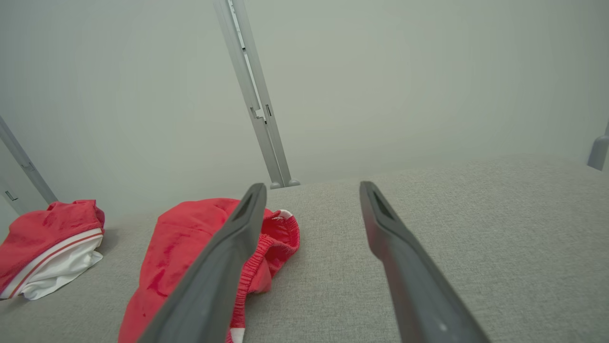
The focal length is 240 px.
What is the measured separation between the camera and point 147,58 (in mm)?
699

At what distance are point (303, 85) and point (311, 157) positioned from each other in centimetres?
22.6

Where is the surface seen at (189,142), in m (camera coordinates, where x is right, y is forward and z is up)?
(-0.391, 0.800, 0.096)

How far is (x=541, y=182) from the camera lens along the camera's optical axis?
33.2cm

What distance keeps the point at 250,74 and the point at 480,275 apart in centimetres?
68.8

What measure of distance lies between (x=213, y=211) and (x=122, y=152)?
0.818 metres

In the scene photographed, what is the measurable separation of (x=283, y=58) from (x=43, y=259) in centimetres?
65.2

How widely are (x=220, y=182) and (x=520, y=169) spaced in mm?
818

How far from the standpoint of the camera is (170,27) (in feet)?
2.151

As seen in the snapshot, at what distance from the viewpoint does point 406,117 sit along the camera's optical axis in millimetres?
683

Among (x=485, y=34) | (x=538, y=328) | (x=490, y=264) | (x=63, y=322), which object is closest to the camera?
(x=538, y=328)

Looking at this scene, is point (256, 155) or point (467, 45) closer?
point (467, 45)

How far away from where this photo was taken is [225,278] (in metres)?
0.067

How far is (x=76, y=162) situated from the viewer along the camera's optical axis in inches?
35.13

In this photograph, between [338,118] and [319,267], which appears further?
[338,118]

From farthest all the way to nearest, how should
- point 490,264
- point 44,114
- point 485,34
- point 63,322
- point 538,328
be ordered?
point 44,114 → point 485,34 → point 63,322 → point 490,264 → point 538,328

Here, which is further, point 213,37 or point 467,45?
point 213,37

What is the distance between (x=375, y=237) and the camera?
0.089 meters

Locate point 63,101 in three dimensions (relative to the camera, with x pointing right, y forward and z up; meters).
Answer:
(-0.844, 0.789, 0.245)

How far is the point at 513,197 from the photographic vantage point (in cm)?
31.1

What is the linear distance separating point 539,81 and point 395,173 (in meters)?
0.538

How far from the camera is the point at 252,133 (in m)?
0.761

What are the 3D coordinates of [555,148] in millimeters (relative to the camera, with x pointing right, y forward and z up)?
(749, 664, 65)
